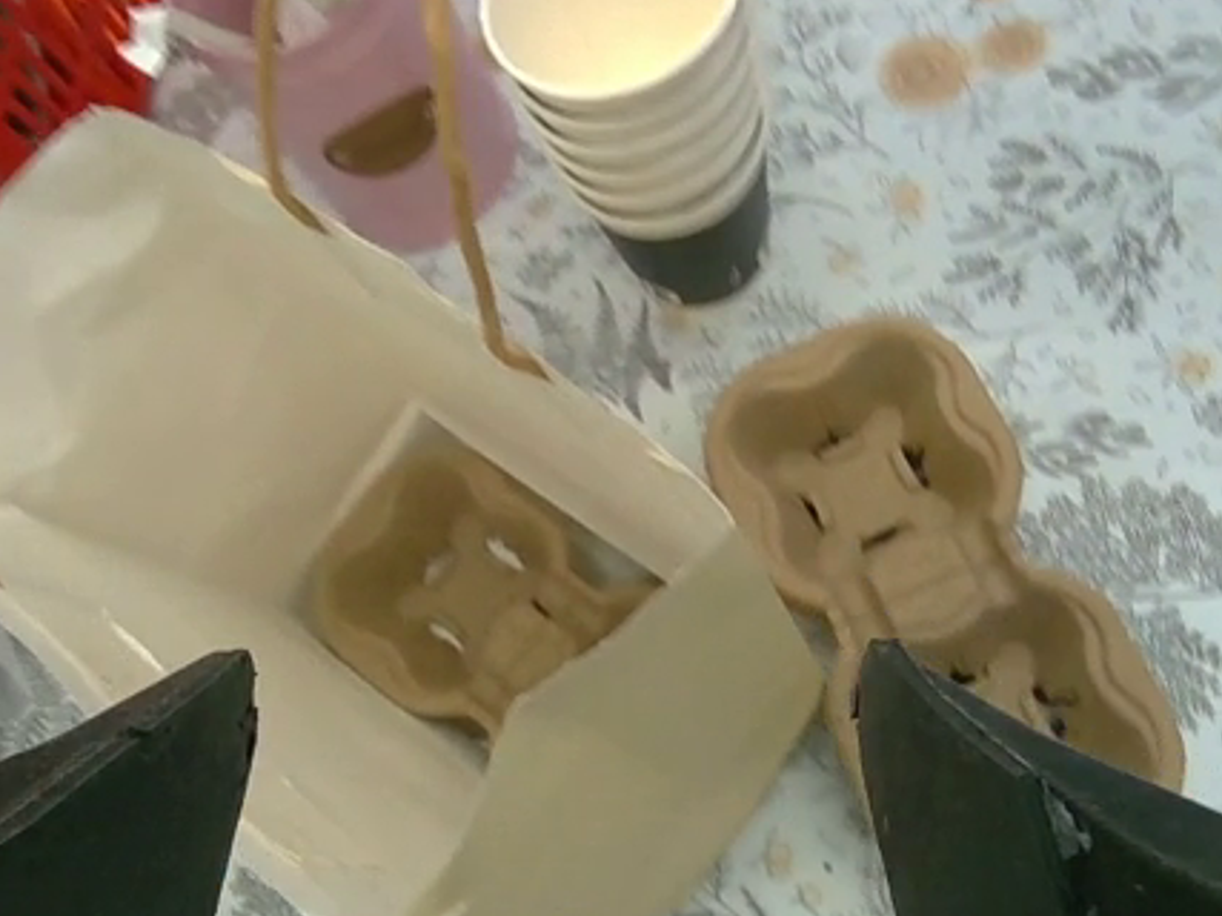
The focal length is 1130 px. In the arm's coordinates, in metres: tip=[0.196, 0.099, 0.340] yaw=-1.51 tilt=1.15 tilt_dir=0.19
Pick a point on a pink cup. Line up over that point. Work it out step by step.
Pink cup: pixel (356, 115)
Going straight down, the gripper lands at: (794, 785)
Gap right in the picture: about -0.159 m
Gap up in the picture: about 0.273 m
Picture right, in the arm's axes = (cos(yaw), sin(yaw)) = (cos(-1.51), sin(-1.51)) = (0.061, -0.998)
Picture up, in the arm's axes = (-sin(yaw), cos(yaw)) = (0.998, 0.061)
Move = gap right * picture right + gap up * picture up = -0.159 * (0.061, -0.998) + 0.273 * (0.998, 0.061) = (0.263, 0.175) m
Target = tip + move = (0.196, 0.099) + (0.263, 0.175) = (0.459, 0.274) m
Distance to move = sqrt(0.263^2 + 0.175^2) = 0.316 m
Lined up before moving (within 0.02 m)? 0.316 >= 0.02, so no
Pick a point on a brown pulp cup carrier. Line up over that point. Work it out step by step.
Brown pulp cup carrier: pixel (859, 450)
Going straight down, the gripper lands at: (794, 785)
Gap right in the picture: about 0.035 m
Gap up in the picture: about 0.132 m
Picture right, in the arm's axes = (cos(yaw), sin(yaw)) = (cos(-1.51), sin(-1.51)) = (0.061, -0.998)
Picture up, in the arm's axes = (-sin(yaw), cos(yaw)) = (0.998, 0.061)
Move = gap right * picture right + gap up * picture up = 0.035 * (0.061, -0.998) + 0.132 * (0.998, 0.061) = (0.134, -0.027) m
Target = tip + move = (0.196, 0.099) + (0.134, -0.027) = (0.330, 0.072) m
Distance to move = sqrt(0.134^2 + (-0.027)^2) = 0.137 m
Lined up before moving (within 0.02 m)? 0.137 >= 0.02, so no
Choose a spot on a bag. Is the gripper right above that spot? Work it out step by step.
Bag: pixel (158, 379)
Going straight down, the gripper lands at: (794, 785)
Gap right in the picture: about -0.176 m
Gap up in the picture: about 0.120 m
Picture right, in the arm's axes = (cos(yaw), sin(yaw)) = (cos(-1.51), sin(-1.51)) = (0.061, -0.998)
Picture up, in the arm's axes = (-sin(yaw), cos(yaw)) = (0.998, 0.061)
Move = gap right * picture right + gap up * picture up = -0.176 * (0.061, -0.998) + 0.120 * (0.998, 0.061) = (0.109, 0.183) m
Target = tip + move = (0.196, 0.099) + (0.109, 0.183) = (0.305, 0.282) m
Distance to move = sqrt(0.109^2 + 0.183^2) = 0.213 m
Lined up (within 0.02 m)? 0.213 >= 0.02, so no
